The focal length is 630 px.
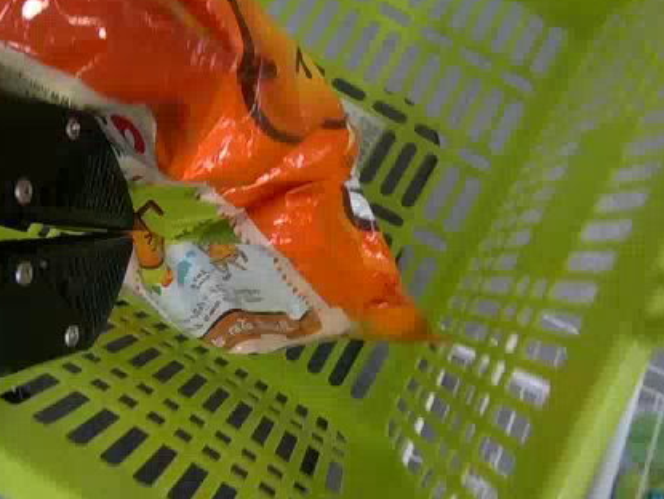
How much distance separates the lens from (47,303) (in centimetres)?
13.8

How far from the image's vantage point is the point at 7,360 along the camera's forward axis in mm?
129

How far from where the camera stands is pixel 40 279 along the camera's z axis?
135 millimetres

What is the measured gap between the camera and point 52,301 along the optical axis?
0.455ft

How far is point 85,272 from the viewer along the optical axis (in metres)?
0.151

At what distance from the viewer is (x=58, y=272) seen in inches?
5.56
